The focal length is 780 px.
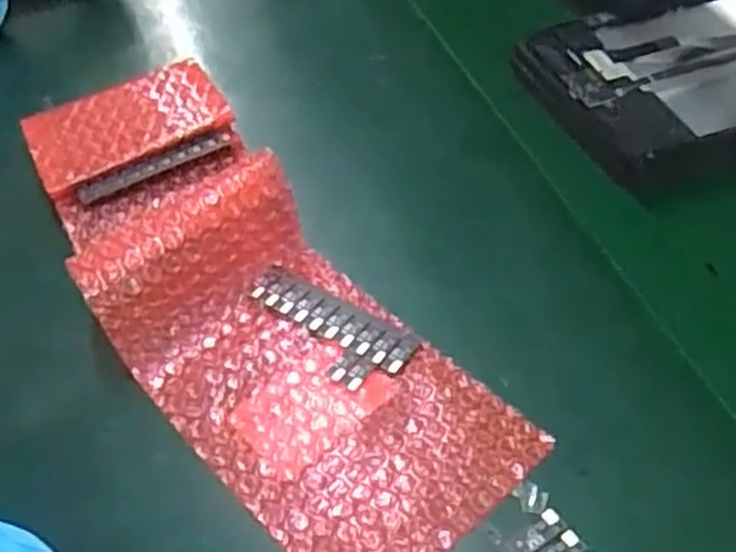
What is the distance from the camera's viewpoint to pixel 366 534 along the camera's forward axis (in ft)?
1.078

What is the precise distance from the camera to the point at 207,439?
0.369m

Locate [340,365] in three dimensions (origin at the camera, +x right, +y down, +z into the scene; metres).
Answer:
(-0.013, 0.045, 0.385)

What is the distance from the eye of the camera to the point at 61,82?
59.5cm

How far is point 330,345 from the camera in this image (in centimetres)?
39.7

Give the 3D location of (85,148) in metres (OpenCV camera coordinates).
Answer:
(-0.176, -0.079, 0.503)

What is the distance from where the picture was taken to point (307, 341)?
1.319ft

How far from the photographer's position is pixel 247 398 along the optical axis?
0.381 meters

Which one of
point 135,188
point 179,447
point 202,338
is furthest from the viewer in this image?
point 135,188

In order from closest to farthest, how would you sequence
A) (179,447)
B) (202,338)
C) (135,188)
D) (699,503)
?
1. (699,503)
2. (179,447)
3. (202,338)
4. (135,188)

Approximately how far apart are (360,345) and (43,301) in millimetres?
186

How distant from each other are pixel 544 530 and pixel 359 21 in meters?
0.429

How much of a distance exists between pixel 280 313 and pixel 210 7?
370 mm

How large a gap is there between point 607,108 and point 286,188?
0.207 metres

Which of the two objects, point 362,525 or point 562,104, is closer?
point 362,525

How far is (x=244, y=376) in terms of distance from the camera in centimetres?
39.1

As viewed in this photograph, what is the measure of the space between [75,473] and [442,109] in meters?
0.322

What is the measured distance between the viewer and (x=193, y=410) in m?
0.381

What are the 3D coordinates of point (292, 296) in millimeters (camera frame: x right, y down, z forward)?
(-40, 12, 418)

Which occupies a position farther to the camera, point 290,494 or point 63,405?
point 63,405

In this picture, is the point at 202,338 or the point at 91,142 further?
the point at 91,142

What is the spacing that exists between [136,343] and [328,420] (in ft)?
0.354

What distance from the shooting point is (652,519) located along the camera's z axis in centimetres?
32.4
